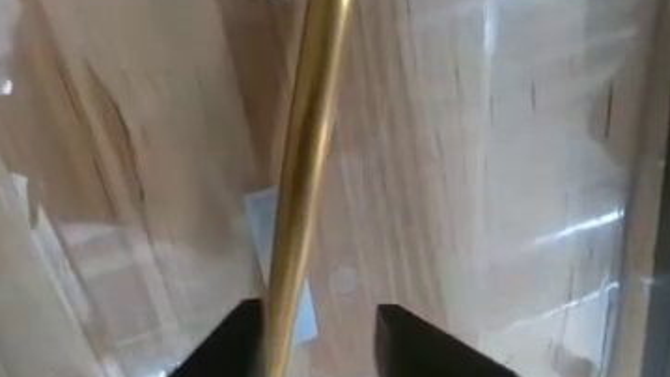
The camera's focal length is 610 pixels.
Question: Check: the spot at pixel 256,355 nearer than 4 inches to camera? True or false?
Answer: true

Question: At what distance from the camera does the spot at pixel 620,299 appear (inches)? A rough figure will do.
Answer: 7 inches

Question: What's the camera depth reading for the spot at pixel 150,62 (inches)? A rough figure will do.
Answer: 4 inches

